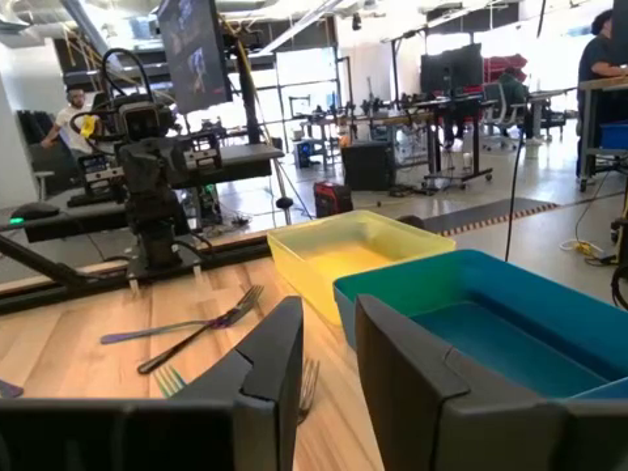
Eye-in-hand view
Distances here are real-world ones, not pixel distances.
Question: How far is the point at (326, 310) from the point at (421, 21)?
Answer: ~544 centimeters

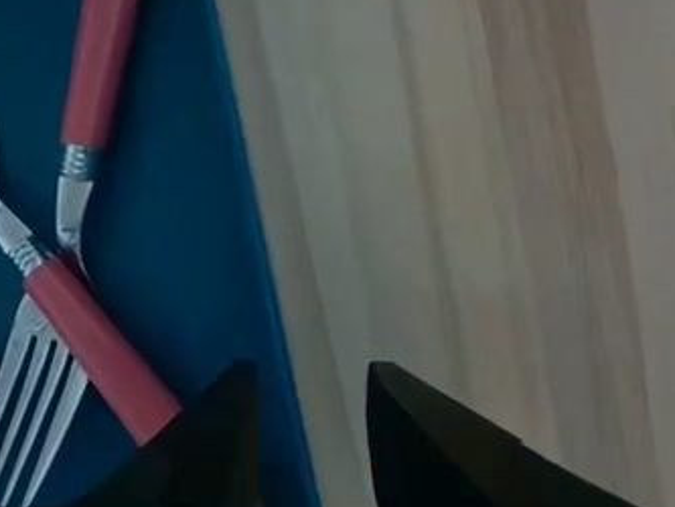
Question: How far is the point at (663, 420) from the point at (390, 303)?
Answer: ~8 centimeters

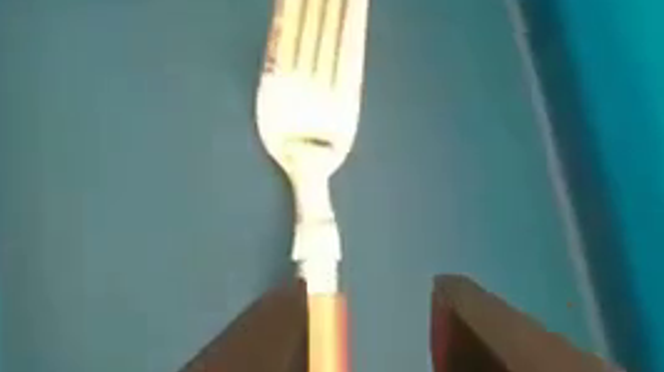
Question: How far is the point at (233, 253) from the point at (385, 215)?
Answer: ~4 centimeters

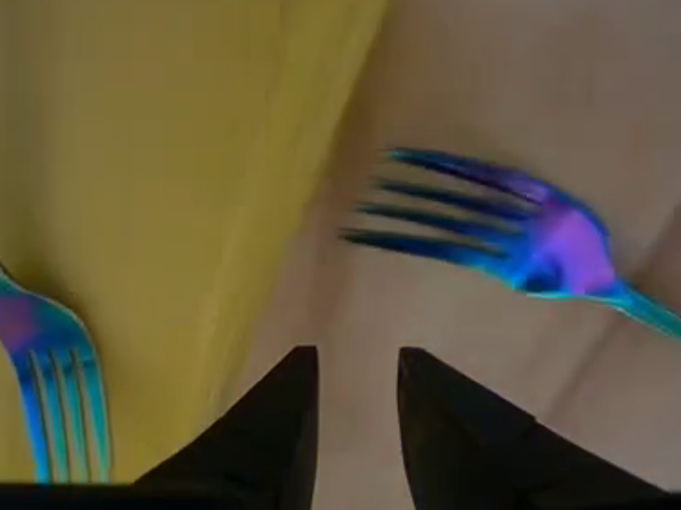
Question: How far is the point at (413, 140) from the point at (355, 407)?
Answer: ~8 centimeters

